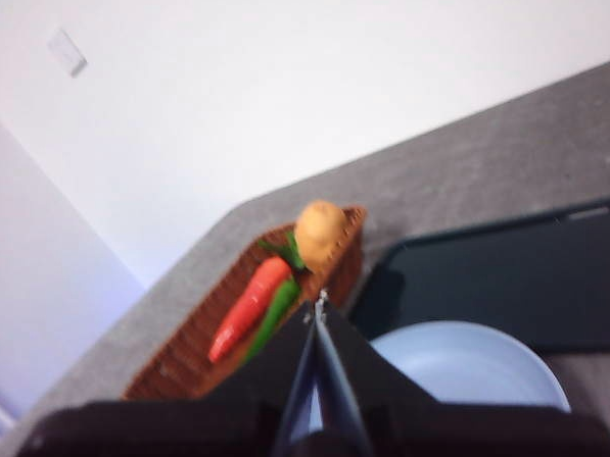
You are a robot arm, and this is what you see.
Operator: How far should the fingers shift up or down, in the wrist frame, to be in line with the light blue plate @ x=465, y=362? Answer in a sentence.
Robot: Jog 0.144 m down.
Operator: Do you know how far the fingertips are from the wicker basket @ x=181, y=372? Answer in a sentence.
Robot: The gap is 0.423 m.
Operator: How far ahead, along the approach direction, is the pepper @ x=251, y=304 from the gripper fingers? Tell me briefly.
Robot: Still 0.355 m.
Operator: The light blue plate: left or right of the hand? Tell me briefly.
Robot: Right, judging by the image.
